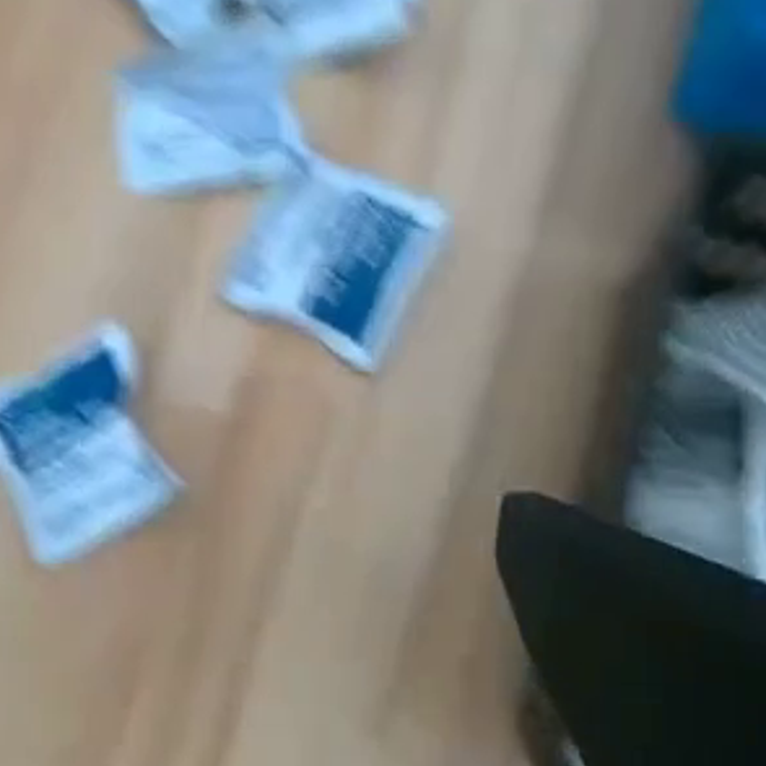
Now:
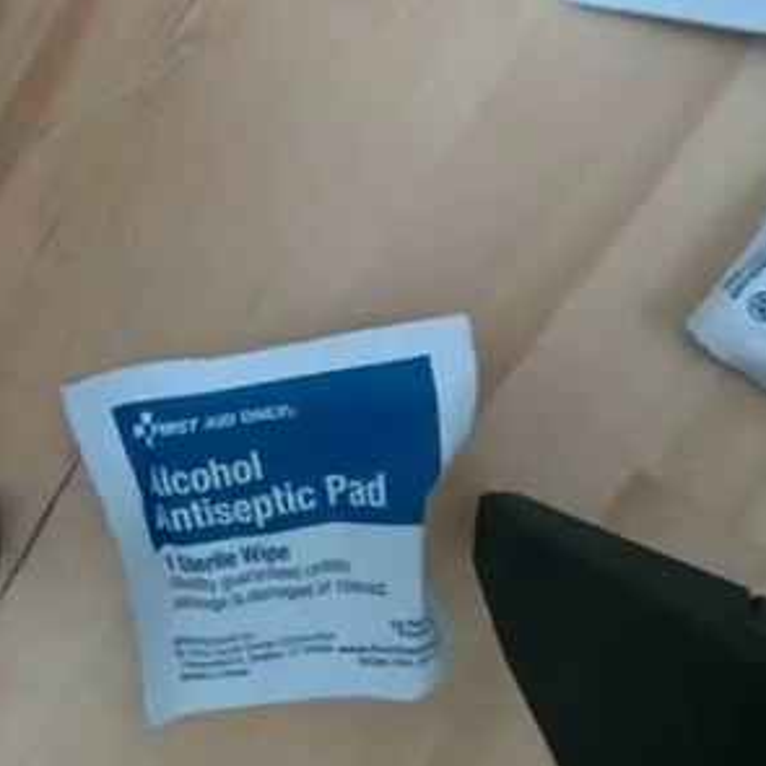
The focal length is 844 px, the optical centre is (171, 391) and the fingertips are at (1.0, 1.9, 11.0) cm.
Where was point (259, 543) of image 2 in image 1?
[66, 454]
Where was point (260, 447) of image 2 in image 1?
[52, 408]
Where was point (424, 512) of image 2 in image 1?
[126, 412]
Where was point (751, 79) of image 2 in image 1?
[213, 204]
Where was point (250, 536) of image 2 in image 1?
[62, 453]
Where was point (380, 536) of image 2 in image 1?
[115, 430]
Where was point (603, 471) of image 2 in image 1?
[220, 380]
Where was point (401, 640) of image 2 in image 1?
[139, 476]
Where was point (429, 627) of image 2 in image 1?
[151, 466]
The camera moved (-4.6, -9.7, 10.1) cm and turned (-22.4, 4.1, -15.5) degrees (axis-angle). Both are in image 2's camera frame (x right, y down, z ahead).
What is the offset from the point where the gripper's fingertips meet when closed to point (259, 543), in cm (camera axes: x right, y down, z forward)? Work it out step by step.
Match in image 1: (66, 454)
Lens distortion: small
Without the rotation = (66, 454) rotated by (22.4, -4.1, 15.5) degrees = (29, 75)
Disparity in y = 75 - 543 = -468 px
Pixels from centre = 75 - 391 = -316 px
Depth = (focal length × move down - pixels from centre × move ahead) / disparity = (844 × (-9.7) - (-316) × 10.1) / (-468) = (-8186.8 - (-3191.6)) / (-468) = -4995.2 / (-468) = 10.7 cm
Right of the camera = (x - centre x) × depth / focal length = (259 - 171) × 10.7 / 844 = 1.1 cm
Down from the camera = (y - centre y) × depth / focal length = (543 - 391) × 10.7 / 844 = 1.9 cm
From the fingertips = (right, down, depth) - fingertips = (1.1, 1.9, 10.7) - (1.0, 1.9, 11.0) = (0.1, 0.0, -0.3) cm
If I closed now, would that point be between the fingertips? yes
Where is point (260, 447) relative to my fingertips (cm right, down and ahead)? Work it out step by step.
Match in image 1: (52, 408)
Lens distortion: small
Without the rotation = (52, 408) rotated by (22.4, -4.1, 15.5) degrees = (25, 19)
Disparity in y = 19 - 447 = -428 px
Pixels from centre = 19 - 391 = -372 px
Depth = (focal length × move down - pixels from centre × move ahead) / disparity = (844 × (-9.7) - (-372) × 10.1) / (-428) = (-8186.8 - (-3757.2)) / (-428) = -4429.6 / (-428) = 10.3 cm
Right of the camera = (x - centre x) × depth / focal length = (260 - 171) × 10.3 / 844 = 1.1 cm
Down from the camera = (y - centre y) × depth / focal length = (447 - 391) × 10.3 / 844 = 0.7 cm
From the fingertips = (right, down, depth) - fingertips = (1.1, 0.7, 10.3) - (1.0, 1.9, 11.0) = (0.1, -1.2, -0.7) cm
If I closed now, would that point be between the fingertips? maybe
